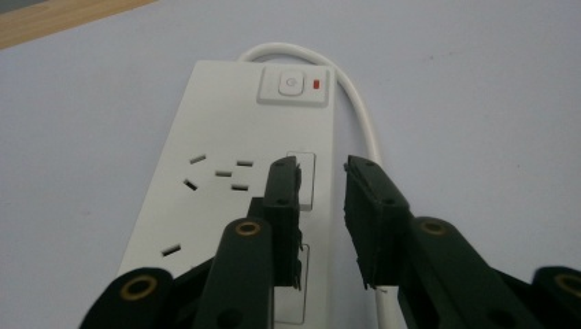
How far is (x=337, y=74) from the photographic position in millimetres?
195

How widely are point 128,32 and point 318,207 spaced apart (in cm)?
21.6

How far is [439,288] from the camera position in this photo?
0.187ft

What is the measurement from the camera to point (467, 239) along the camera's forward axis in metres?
0.147

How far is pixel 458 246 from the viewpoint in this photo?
2.61 inches

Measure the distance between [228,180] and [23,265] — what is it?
0.113 metres

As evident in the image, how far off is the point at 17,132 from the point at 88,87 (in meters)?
0.051

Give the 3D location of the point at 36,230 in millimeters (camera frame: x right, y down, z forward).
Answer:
(-135, 35, 156)

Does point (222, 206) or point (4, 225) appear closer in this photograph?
point (222, 206)

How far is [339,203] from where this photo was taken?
157 millimetres

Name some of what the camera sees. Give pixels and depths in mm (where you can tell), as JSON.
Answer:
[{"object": "cable", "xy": [363, 117]}, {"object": "strip", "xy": [226, 137], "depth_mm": 152}]

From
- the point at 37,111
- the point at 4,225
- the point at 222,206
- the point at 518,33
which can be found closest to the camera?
the point at 222,206

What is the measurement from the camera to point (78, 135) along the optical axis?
0.187 m

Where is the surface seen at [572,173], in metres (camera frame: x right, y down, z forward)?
(0.155, 0.005, 0.163)

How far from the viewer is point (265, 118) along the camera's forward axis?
15.7cm

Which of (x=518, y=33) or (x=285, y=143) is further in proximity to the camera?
(x=518, y=33)

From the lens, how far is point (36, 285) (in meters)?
0.143

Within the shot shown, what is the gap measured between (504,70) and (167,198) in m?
0.228
